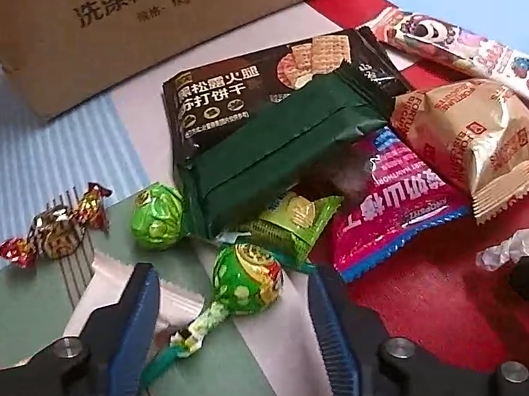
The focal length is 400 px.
Input: Nudge the pink packet at (408, 200) a little rightward in the picture: are the dark green packet at (228, 183) and the pink packet at (408, 200) then further apart or closer together?
Output: further apart
Input: Leave the rightmost of the two items and take the other. Which one gets taken, the pink packet at (408, 200) or the dark green packet at (228, 183)?
Output: the dark green packet
